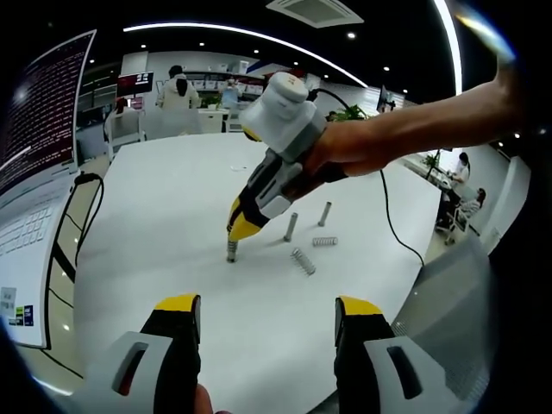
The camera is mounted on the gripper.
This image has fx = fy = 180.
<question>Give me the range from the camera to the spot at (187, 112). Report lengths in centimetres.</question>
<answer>107</answer>
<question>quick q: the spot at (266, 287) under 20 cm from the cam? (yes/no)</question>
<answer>no</answer>
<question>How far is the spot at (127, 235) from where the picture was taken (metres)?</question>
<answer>0.27</answer>
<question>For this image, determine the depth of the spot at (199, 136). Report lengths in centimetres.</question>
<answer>92</answer>
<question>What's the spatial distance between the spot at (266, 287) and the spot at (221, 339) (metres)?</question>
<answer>0.10</answer>
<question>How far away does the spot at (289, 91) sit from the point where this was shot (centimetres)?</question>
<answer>13</answer>
